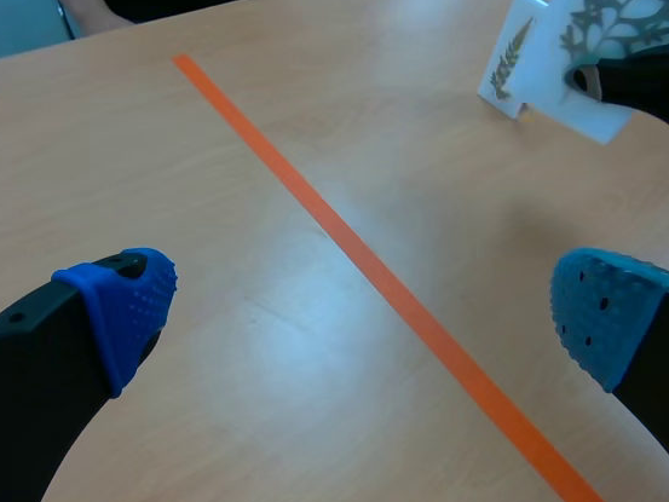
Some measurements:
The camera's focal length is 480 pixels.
Please determine whether pixel (574,70) is closer to the camera than pixel (75,165).
A. No
B. Yes

B

Please determine whether pixel (142,468) is closer to the camera than pixel (410,12).
A. No
B. Yes

B

Please determine whether pixel (1,469) is closer to the camera than pixel (444,87).
A. No
B. Yes

B

Calculate the distance from pixel (410,12) to pixel (574,70).
A. 110.8 cm
B. 65.2 cm
C. 38.3 cm

C

Can you measure pixel (594,265) to pixel (75,165)?
A. 23.0 cm
B. 43.9 cm

B

